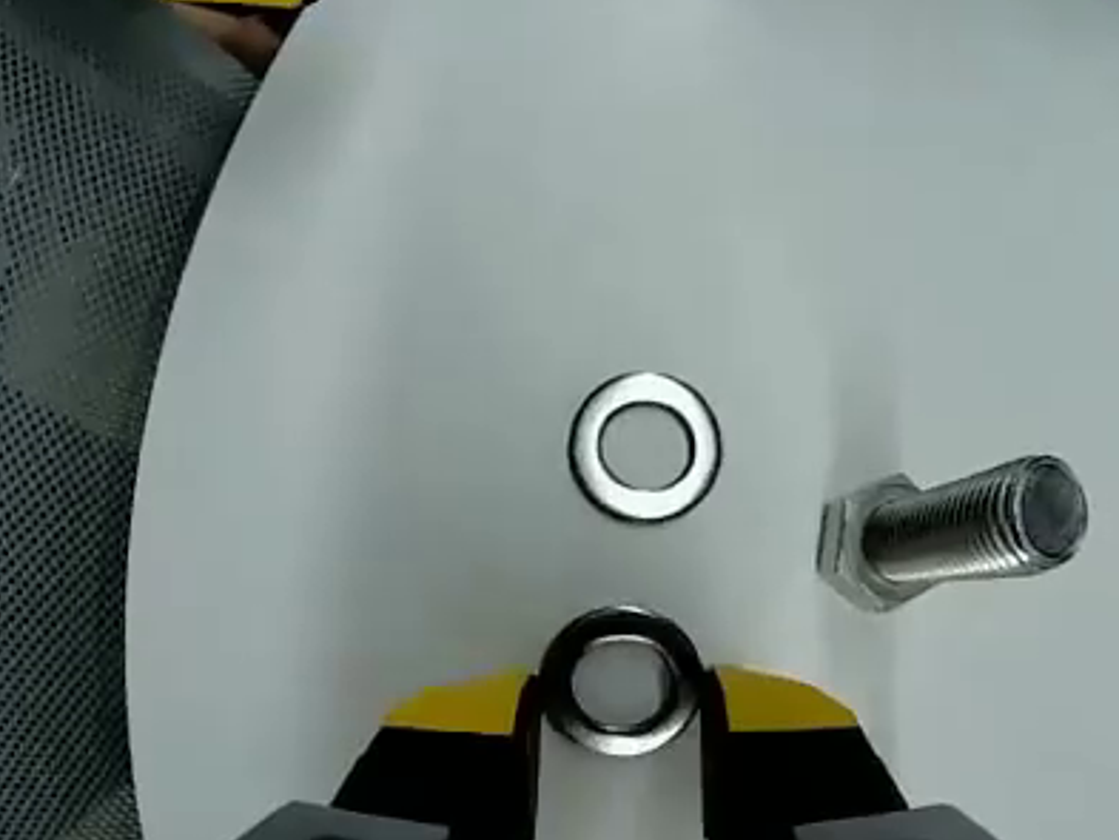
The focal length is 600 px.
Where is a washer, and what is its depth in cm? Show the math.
Location: (633, 391)
Edge pixels: (570, 448), (718, 448)
Span in pixels = 718 - 570 = 148 px
Actual span ≈ 3.5 cm
Depth = focal length * actual span / span in pixels = 600 * 3.5 / 148 = 14.2 cm
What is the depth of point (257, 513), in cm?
13.6
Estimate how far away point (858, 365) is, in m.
0.147
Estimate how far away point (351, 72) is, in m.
0.180
